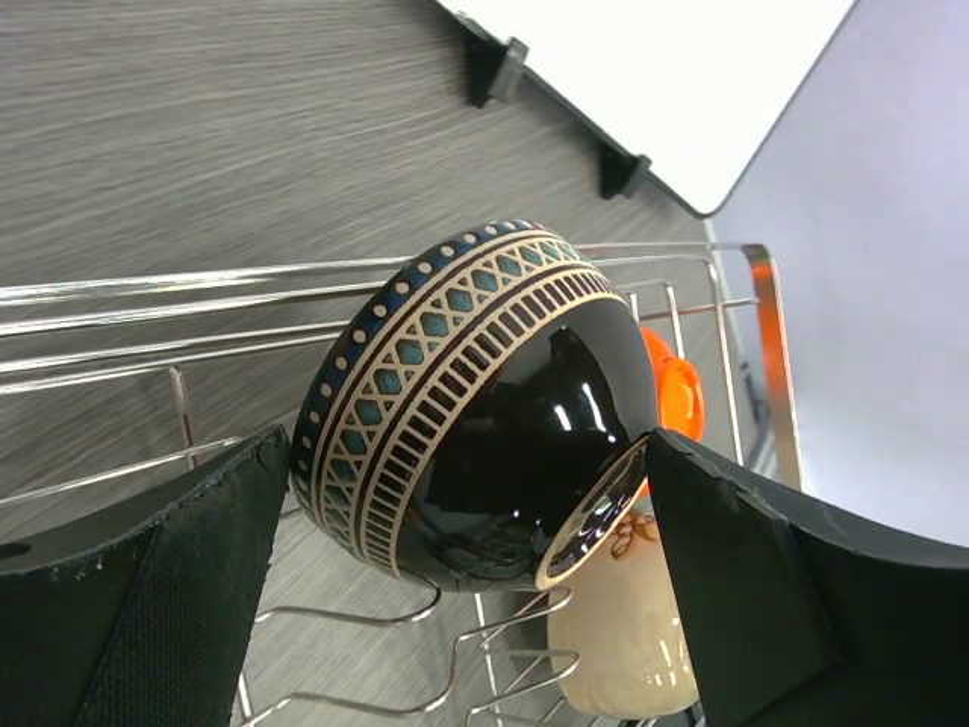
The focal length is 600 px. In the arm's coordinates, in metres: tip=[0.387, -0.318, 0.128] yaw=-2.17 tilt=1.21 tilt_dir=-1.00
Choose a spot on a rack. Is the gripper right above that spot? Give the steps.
Rack: pixel (176, 321)
Spot straight below the gripper: (472, 439)
Gap right in the image ≈ -0.034 m
Gap up in the image ≈ 0.043 m
Image right, in the arm's axes = (cos(yaw), sin(yaw)) = (cos(-2.17), sin(-2.17)) = (-0.564, -0.826)
Image up, in the arm's axes = (-sin(yaw), cos(yaw)) = (0.826, -0.564)
Move = gap right × image right + gap up × image up = -0.034 × (-0.564, -0.826) + 0.043 × (0.826, -0.564) = (0.055, 0.004) m
New position = tip + move = (0.387, -0.318) + (0.055, 0.004) = (0.442, -0.314) m
Distance to move = √(0.055² + 0.004²) = 0.055 m
Lined up (within 0.02 m)? 0.055 ≥ 0.02, so no
